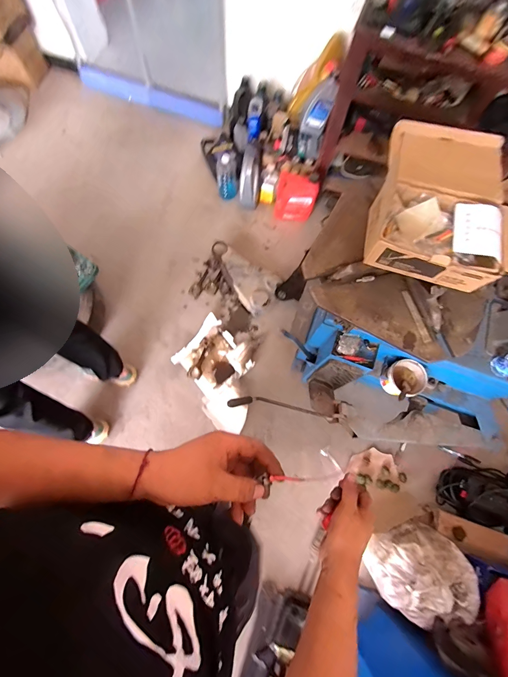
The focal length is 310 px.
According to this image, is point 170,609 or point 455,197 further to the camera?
point 455,197

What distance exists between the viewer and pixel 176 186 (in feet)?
6.062

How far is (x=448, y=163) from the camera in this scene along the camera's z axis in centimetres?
78.9

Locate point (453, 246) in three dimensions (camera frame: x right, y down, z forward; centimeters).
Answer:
(46.3, -21.3, 71.4)

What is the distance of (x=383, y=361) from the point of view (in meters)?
1.127

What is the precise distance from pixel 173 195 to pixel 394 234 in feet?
4.709

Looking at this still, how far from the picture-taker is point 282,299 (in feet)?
5.171

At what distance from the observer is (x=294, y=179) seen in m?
1.550

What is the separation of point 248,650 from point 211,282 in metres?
1.557

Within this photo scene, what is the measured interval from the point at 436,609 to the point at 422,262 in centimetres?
114.5

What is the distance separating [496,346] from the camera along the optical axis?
1026 millimetres

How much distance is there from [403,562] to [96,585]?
1250 mm

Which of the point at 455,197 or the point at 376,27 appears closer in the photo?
the point at 455,197

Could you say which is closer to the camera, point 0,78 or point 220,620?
point 220,620

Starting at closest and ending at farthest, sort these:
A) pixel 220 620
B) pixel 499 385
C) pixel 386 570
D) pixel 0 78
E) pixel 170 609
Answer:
pixel 170 609 < pixel 220 620 < pixel 499 385 < pixel 386 570 < pixel 0 78

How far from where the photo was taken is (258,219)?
5.865 ft

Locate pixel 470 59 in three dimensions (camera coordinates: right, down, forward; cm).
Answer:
(74.3, -95.8, 105.5)

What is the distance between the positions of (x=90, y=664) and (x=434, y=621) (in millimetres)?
1285

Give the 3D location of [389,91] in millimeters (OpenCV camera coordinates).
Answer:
(552, -1005, 1248)

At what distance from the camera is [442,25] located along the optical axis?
101.9cm

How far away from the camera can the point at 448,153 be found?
0.798m

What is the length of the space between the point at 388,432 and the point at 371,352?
34.2cm

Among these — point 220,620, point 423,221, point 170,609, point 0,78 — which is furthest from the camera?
point 0,78
